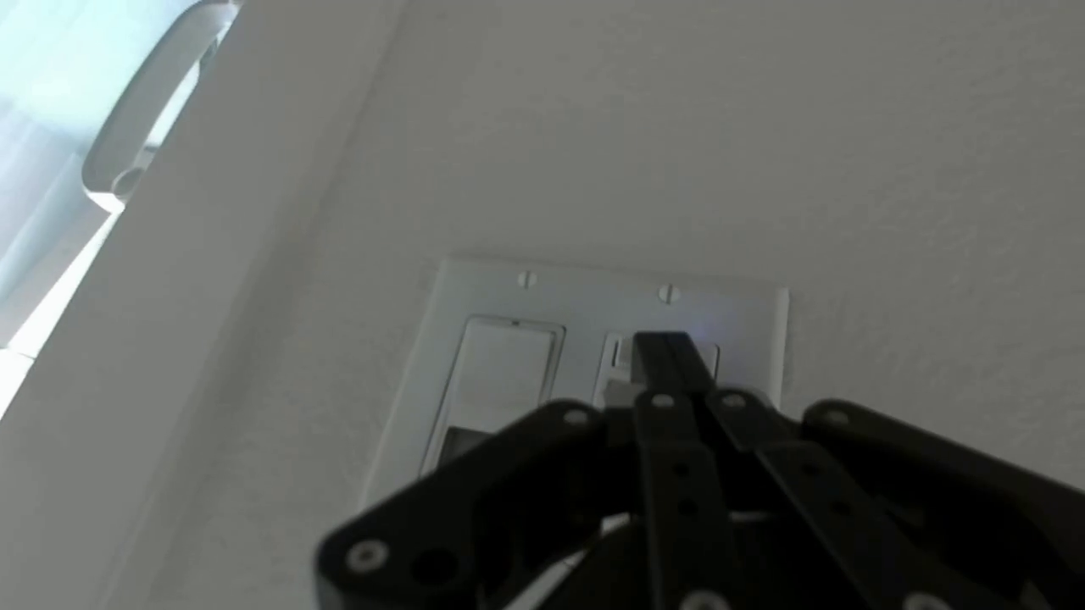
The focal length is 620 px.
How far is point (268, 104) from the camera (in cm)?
26.9
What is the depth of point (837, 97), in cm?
21.9
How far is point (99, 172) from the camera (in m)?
0.324
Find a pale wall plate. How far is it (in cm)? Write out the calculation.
Location: (584, 292)
Edges: (400, 385), (781, 286)
Size in pixels = sqrt((781 - 400)^2 + (385 - 286)^2) = 394 px
Actual size ≈ 12.2 cm
Depth = focal length * actual size / size in pixels = 620 * 12.2 / 394 = 19.2 cm
